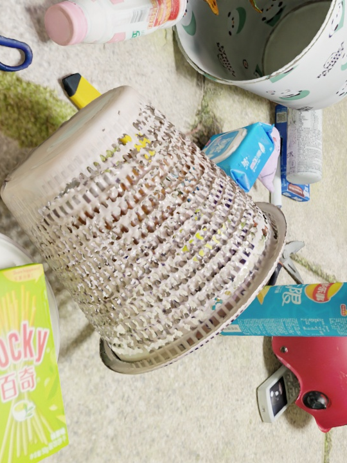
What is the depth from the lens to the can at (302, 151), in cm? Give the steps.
Edges: (305, 110), (303, 184)
Physical size across the view ≈ 12.2 cm
Apparent size = √((305 − 303)² + (184 − 110)²) = 74 px
Focal length ≈ 590 px
Depth = focal length × physical size / apparent size = 590 × 12.2 / 74 = 97.3 cm
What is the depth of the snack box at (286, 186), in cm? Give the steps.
Edges: (286, 107), (296, 201)
Physical size across the view ≈ 16.5 cm
Apparent size = √((296 − 286)² + (201 − 107)²) = 95 px
Depth = focal length × physical size / apparent size = 590 × 16.5 / 95 = 102.5 cm
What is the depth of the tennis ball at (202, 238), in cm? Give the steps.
Edges: (202, 214), (180, 252)
Physical size across the view ≈ 5.6 cm
Apparent size = √((202 − 180)² + (252 − 214)²) = 44 px
Depth = focal length × physical size / apparent size = 590 × 5.6 / 44 = 75.1 cm
